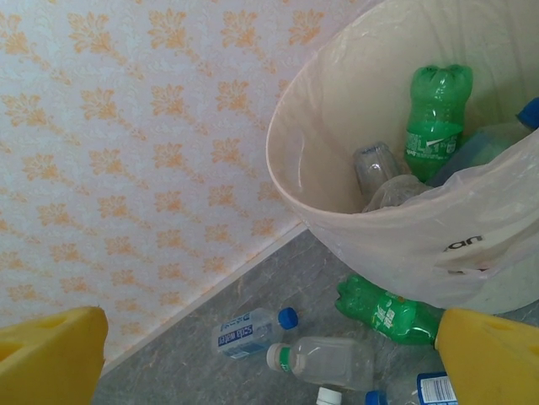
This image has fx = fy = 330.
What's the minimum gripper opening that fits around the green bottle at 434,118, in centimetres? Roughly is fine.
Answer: 6
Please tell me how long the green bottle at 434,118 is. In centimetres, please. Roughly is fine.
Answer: 12
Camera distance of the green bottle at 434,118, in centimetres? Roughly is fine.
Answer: 37
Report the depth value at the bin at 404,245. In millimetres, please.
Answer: 235
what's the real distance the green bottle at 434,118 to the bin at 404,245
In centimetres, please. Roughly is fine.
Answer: 20
